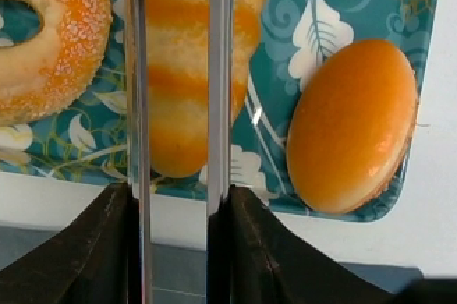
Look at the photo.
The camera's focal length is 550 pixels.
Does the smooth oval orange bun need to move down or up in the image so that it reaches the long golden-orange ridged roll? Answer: up
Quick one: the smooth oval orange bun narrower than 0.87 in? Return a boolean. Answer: False
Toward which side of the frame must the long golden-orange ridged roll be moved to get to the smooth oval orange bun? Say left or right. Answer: right
